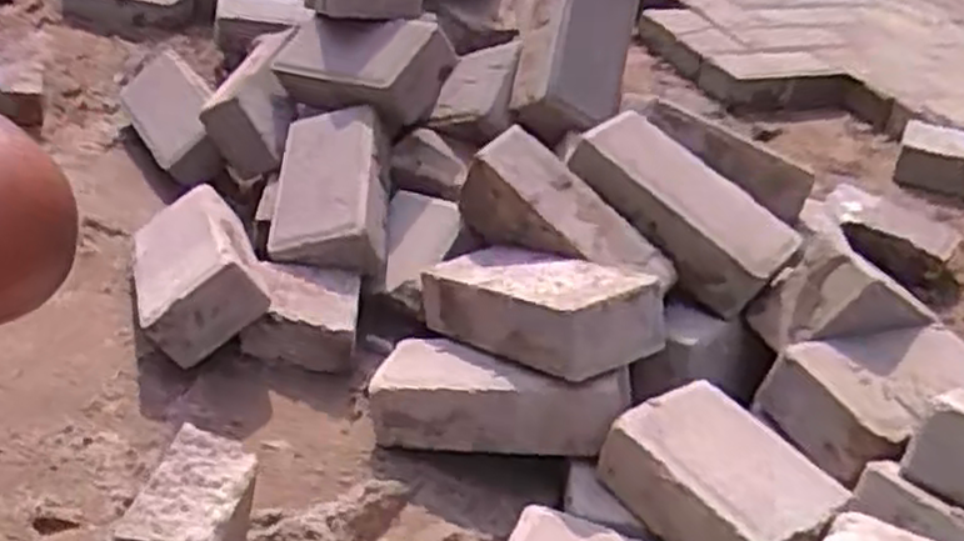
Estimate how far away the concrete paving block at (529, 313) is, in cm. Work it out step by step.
Edge pixels: (421, 287), (665, 339)
True size: about 22.0 cm
Apparent size = sqrt((665 - 421)^2 + (339 - 287)^2) = 249 px
Focal length: about 950 px
Depth = focal length * true size / apparent size = 950 * 22.0 / 249 = 83.9 cm
